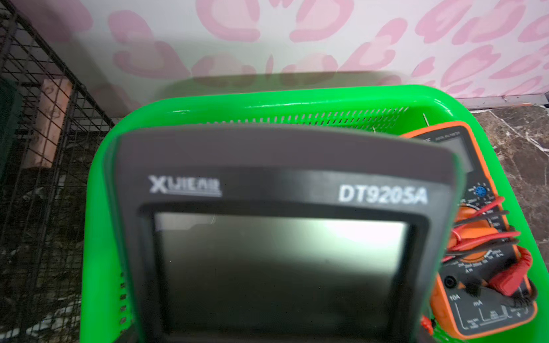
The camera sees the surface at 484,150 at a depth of 230 millimetres.
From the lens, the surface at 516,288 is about 172 millimetres away.
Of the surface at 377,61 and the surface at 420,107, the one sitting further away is the surface at 377,61.
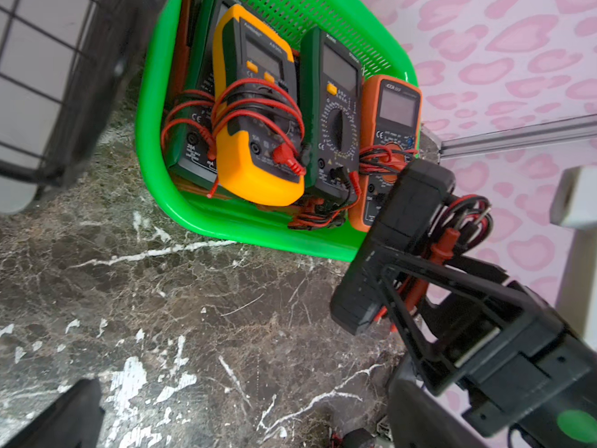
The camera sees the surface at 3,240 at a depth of 195 millimetres.
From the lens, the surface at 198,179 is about 238 millimetres away.
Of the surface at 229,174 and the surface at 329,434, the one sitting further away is the surface at 329,434.
